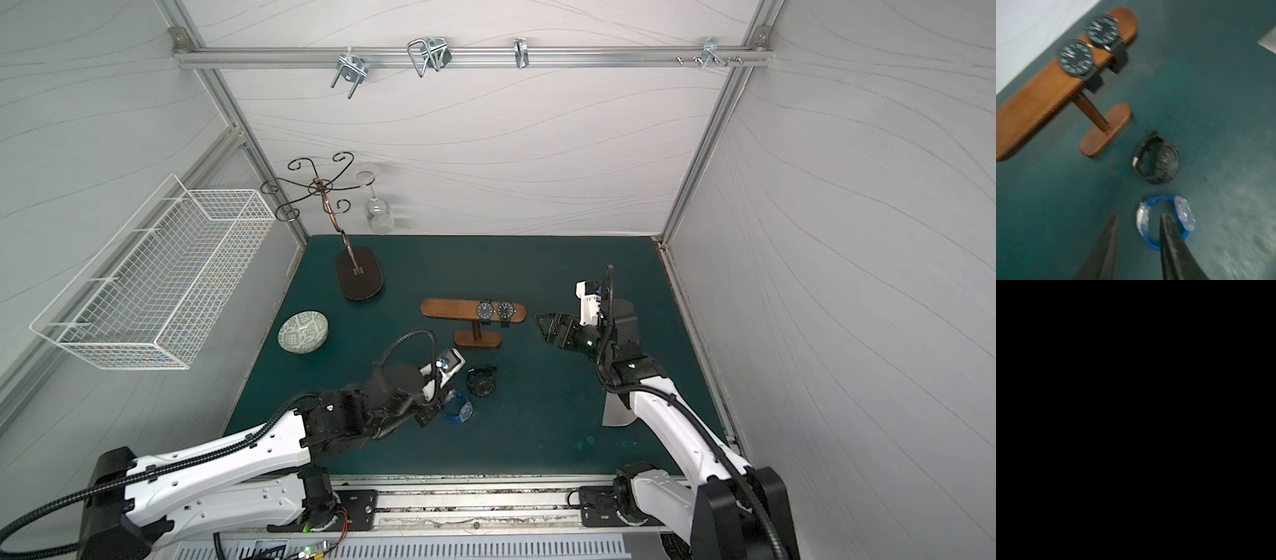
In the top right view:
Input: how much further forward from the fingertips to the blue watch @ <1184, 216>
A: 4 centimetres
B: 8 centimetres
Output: B
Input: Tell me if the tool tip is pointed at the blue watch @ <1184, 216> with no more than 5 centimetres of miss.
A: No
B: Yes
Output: A
